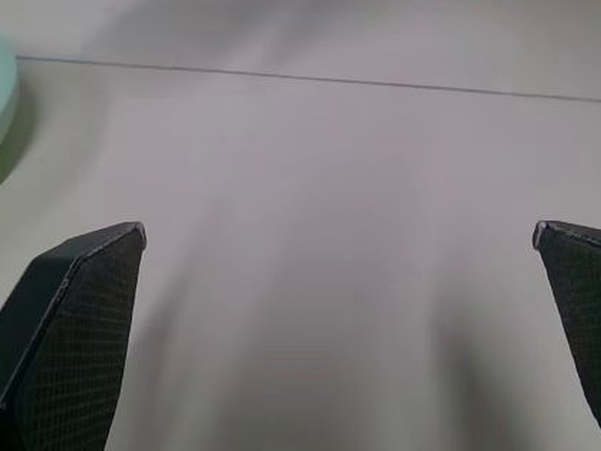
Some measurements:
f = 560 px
(1) How far does the camera sit from the point at 436,369?
Solution: Somewhere near 14.6 cm.
(2) Distance of the point at 438,7 from the lens?
Solution: The point at 438,7 sits about 29.8 cm away.
(3) Is the point at 414,377 farther from the camera than the point at 13,208, or is it the other way around?
Solution: I think the point at 13,208.
(4) Distance of the point at 46,53 from the lens?
Solution: Around 28.1 cm.
(5) Give me the range from the camera to the point at 267,36.
Solution: Depth: 29.0 cm.
(6) How far into the scene is the point at 401,305, counting from the camera?
Solution: Close to 16.1 cm.
(7) Can you estimate how far the point at 401,305 is from the point at 436,369?
Solution: Just about 2.1 cm.
(8) Estimate, in the real 3D scene, the distance from the point at 267,36 to the point at 13,208.
Solution: The distance is about 15.9 cm.
